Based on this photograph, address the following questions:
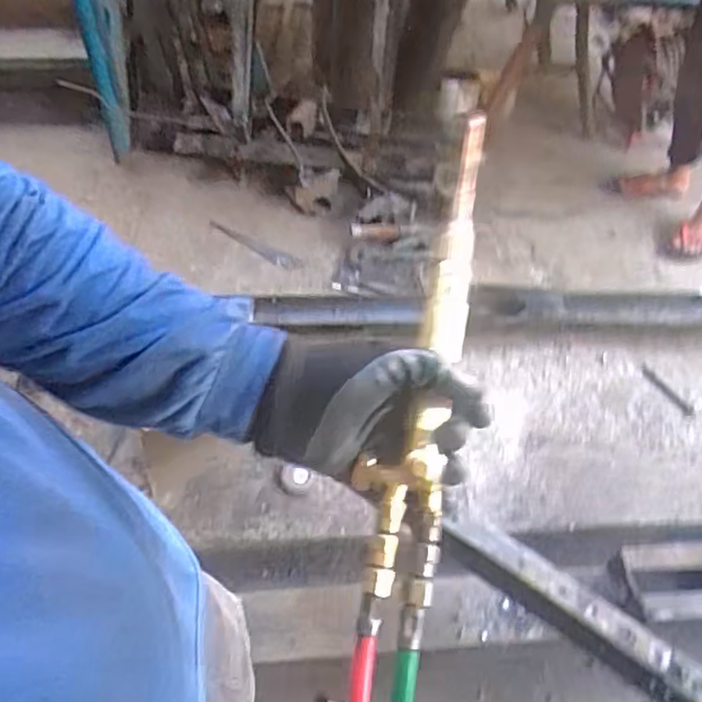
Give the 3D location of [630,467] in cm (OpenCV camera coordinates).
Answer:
(65.0, 27.2, 149.3)

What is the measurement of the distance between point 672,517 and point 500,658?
1.625 ft

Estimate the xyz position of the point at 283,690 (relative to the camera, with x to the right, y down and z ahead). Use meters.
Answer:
(-0.135, 0.679, 1.283)

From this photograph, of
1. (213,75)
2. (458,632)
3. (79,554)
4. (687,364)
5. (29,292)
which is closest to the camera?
(79,554)

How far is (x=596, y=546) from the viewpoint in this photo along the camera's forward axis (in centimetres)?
150.2

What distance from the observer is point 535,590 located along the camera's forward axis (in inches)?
40.23

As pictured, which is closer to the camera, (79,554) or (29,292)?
(79,554)

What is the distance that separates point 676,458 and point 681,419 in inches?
5.18

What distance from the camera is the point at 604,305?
69.37 inches

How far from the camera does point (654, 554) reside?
1257 mm

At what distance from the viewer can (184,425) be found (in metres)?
0.40

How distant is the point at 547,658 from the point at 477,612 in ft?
0.82

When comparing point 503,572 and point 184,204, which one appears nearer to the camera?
point 503,572

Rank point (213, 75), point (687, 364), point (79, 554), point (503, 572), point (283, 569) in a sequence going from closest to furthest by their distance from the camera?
point (79, 554), point (503, 572), point (283, 569), point (687, 364), point (213, 75)

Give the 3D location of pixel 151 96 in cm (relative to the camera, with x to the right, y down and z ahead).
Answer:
(-73.2, -93.3, 235.1)

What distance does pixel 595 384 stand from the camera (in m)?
1.70

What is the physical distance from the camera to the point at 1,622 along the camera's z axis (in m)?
0.24

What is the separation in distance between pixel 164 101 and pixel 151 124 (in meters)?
0.41

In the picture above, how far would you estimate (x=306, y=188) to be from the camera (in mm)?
2031

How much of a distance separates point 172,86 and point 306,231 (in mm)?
832

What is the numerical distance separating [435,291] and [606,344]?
4.634ft

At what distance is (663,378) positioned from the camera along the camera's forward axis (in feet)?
5.55

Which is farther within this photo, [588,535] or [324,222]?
[324,222]
